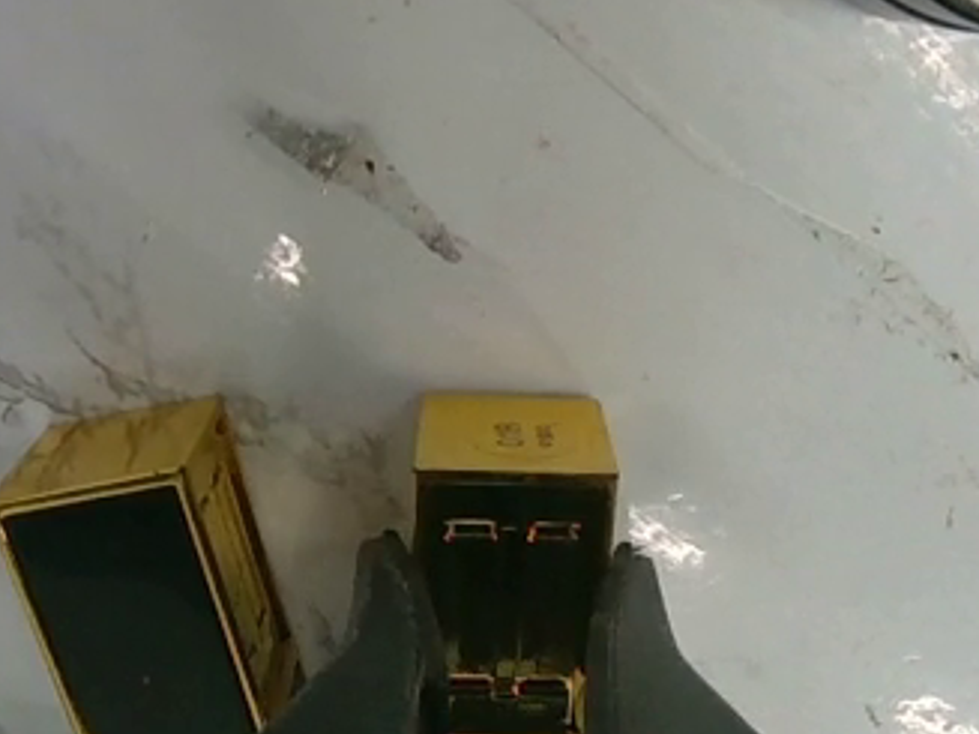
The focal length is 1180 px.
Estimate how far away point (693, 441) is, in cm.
15.4
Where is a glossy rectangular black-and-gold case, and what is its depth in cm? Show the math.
Location: (124, 516)
Opposite edges: (36, 632), (258, 550)
Apparent size = √((258 - 36)² + (632 - 550)²) = 237 px
Actual size ≈ 2.7 cm
Depth = focal length × actual size / apparent size = 1180 × 2.7 / 237 = 13.4 cm
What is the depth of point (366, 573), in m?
0.14
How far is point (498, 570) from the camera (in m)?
0.13
